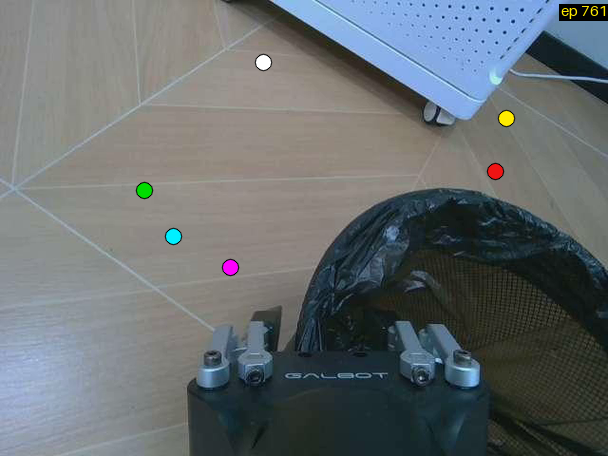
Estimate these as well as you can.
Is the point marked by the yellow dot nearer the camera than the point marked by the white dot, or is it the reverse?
I'd say the point marked by the white dot.
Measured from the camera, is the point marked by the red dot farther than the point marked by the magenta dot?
yes
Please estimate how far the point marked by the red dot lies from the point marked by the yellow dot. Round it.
18 cm
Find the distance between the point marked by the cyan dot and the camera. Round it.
About 45 cm from the camera.
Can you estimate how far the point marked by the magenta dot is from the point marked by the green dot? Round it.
Straight line: 15 cm.
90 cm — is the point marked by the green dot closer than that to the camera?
yes
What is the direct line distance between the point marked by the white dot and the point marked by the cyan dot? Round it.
approx 38 cm
